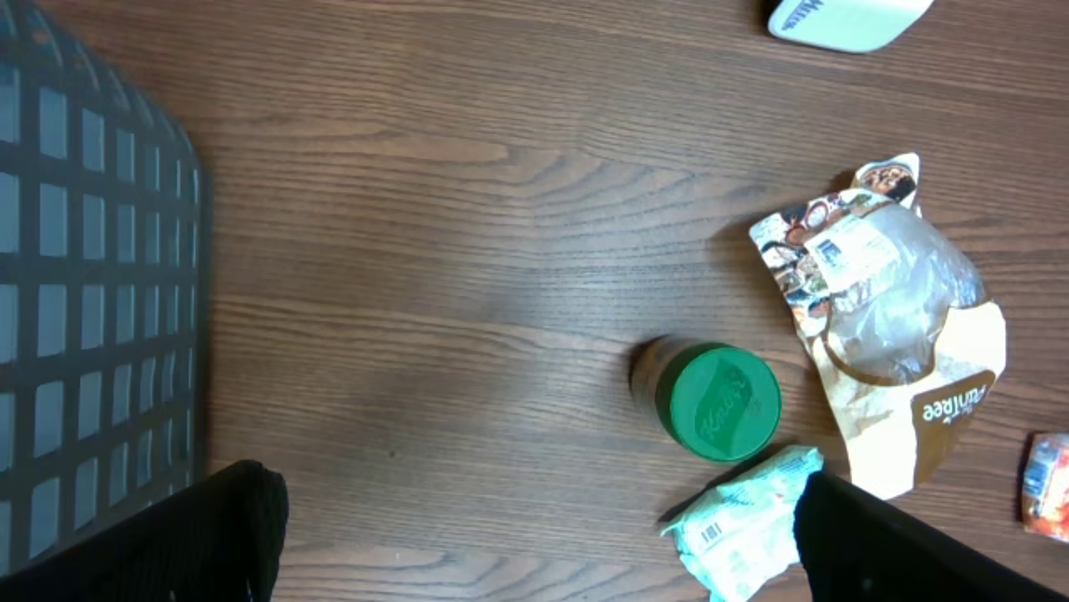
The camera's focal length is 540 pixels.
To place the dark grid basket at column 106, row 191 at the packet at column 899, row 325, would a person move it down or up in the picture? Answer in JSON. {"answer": "down"}
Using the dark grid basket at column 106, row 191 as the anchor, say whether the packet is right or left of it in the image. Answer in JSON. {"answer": "right"}
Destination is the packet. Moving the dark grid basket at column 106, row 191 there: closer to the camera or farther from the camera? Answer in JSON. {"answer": "farther"}
